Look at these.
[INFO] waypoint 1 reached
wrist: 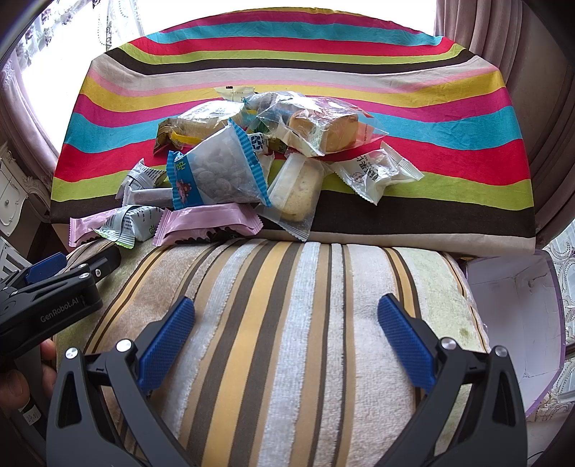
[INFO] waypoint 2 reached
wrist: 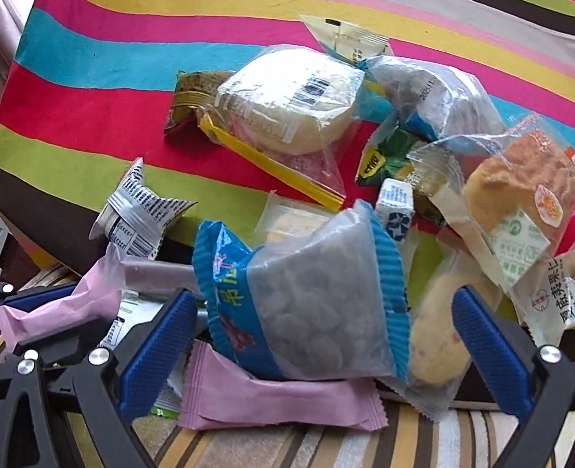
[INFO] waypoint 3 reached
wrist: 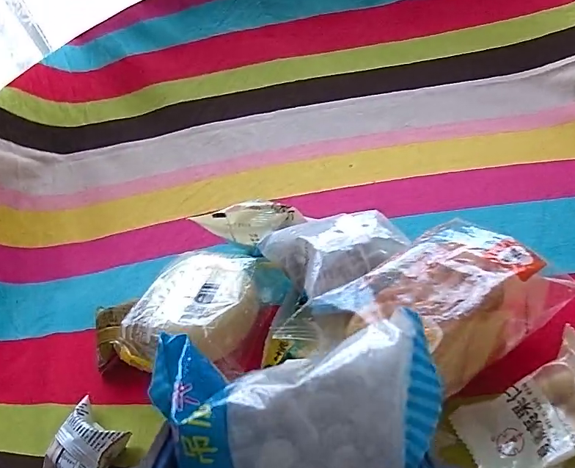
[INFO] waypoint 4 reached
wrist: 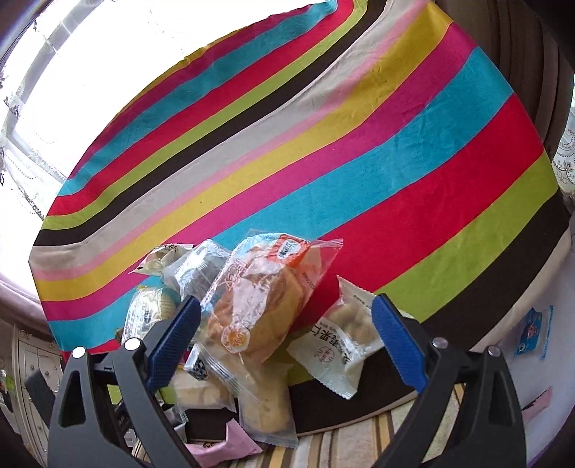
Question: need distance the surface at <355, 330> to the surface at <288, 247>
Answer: Around 3.0 inches, point to point.

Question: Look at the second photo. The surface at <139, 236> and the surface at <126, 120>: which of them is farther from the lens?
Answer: It's the surface at <126, 120>.

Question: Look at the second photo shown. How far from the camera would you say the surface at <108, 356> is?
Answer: The depth is 2.8 inches.

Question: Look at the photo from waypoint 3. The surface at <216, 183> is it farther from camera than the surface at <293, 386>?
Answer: Yes

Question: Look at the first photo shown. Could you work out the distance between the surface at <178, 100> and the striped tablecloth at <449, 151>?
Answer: ~18.8 inches

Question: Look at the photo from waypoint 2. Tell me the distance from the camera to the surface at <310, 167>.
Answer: Maybe 5.9 inches.

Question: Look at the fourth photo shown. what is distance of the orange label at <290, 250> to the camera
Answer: About 6.2 inches from the camera.

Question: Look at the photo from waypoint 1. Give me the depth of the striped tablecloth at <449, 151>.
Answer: 9.8 inches from the camera.

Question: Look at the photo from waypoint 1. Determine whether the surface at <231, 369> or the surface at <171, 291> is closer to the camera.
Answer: The surface at <231, 369>, it seems.

